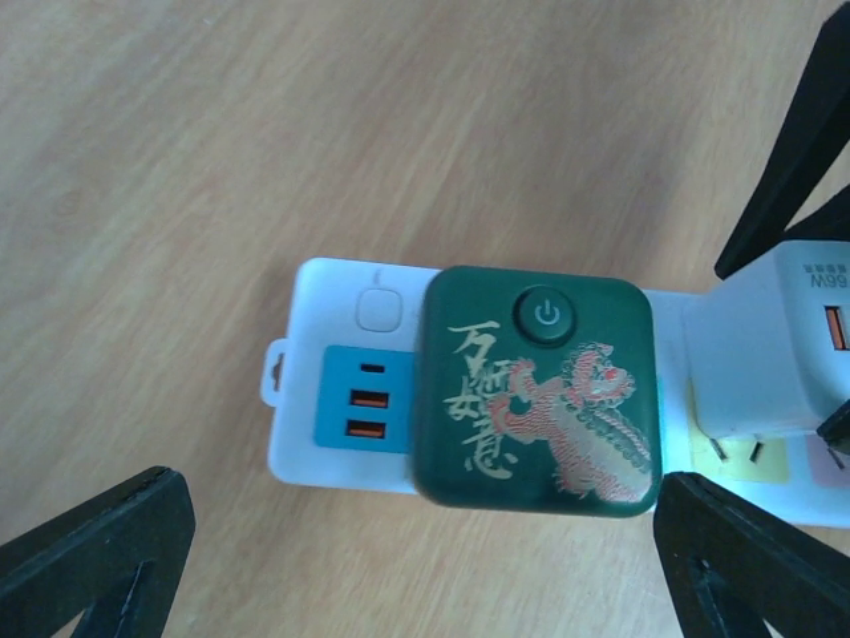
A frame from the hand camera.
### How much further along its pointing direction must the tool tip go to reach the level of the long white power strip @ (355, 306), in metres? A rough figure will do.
about 0.09m

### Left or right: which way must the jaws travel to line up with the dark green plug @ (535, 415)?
right

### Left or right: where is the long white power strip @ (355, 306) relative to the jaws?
left

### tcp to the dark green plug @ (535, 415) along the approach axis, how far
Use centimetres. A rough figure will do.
about 2cm

